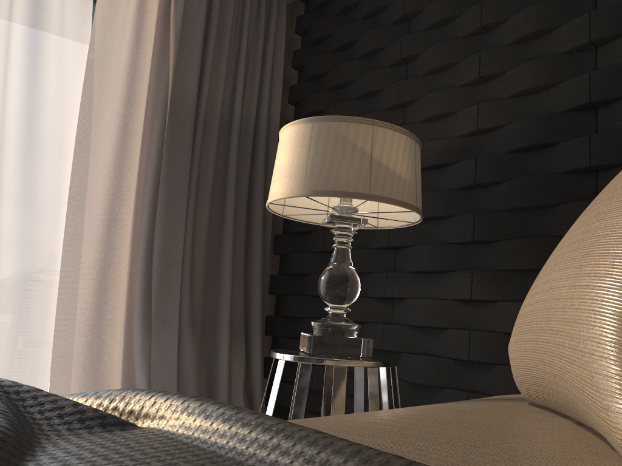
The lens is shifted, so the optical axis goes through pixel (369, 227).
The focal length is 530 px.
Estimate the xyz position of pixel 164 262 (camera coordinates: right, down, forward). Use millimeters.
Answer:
(-867, 147, 2261)

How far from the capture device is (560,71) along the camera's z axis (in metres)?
1.71

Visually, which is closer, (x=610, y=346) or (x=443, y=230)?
(x=610, y=346)

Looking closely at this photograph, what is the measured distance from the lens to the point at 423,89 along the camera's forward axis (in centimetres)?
214

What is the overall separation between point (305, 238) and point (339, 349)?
116 cm

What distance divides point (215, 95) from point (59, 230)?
96 cm

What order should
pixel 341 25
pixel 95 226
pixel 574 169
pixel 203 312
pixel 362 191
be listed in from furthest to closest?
pixel 341 25, pixel 203 312, pixel 95 226, pixel 574 169, pixel 362 191

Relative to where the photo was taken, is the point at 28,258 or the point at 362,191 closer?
the point at 362,191

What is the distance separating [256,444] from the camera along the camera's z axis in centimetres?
26

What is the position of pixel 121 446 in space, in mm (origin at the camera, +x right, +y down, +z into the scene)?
(-129, 113, 276)

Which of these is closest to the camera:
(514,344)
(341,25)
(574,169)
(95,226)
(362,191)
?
(514,344)

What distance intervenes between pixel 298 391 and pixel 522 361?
0.87 m

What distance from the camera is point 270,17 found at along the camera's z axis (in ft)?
9.52

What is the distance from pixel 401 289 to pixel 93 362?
1199 mm

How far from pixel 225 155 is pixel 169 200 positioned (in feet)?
1.39

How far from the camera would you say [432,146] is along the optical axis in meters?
2.02

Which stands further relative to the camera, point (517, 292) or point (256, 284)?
point (256, 284)

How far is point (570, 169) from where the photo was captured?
162cm

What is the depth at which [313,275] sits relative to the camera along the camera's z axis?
242 cm

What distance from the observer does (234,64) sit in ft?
8.95

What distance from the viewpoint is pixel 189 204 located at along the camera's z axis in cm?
237

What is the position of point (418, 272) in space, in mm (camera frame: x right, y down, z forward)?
(182, 169, 2006)

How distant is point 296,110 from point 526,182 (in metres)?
1.49
